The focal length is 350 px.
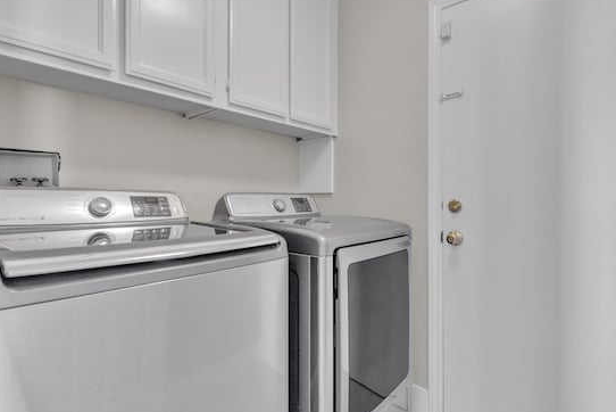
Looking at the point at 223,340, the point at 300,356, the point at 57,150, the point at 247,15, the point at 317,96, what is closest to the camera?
the point at 223,340

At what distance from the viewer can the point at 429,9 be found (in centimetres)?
189

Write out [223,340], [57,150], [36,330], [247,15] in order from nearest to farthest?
[36,330] < [223,340] < [57,150] < [247,15]

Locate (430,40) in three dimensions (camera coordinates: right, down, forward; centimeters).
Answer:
(66, -90, 188)

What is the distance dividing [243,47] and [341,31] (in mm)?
897

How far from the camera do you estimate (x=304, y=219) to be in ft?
5.90

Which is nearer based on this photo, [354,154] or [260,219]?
[260,219]

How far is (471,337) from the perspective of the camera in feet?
5.78

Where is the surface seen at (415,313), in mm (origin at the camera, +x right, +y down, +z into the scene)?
(603, 602, 1974)

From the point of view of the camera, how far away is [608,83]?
1.39 m

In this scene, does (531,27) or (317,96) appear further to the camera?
(317,96)

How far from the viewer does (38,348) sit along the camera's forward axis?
2.11ft

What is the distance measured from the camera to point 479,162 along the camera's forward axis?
1720 mm

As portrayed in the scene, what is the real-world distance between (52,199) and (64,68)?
463mm

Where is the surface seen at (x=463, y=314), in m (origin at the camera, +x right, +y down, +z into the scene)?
(0.79, 0.55, 1.79)

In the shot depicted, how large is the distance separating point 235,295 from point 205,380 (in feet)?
0.71

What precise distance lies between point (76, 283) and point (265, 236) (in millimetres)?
498

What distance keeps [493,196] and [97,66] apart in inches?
70.2

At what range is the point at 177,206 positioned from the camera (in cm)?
150

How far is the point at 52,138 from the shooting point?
1.45m

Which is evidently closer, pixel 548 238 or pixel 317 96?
pixel 548 238

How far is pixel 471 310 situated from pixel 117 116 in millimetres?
1954

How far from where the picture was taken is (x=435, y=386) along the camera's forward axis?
1.88 meters
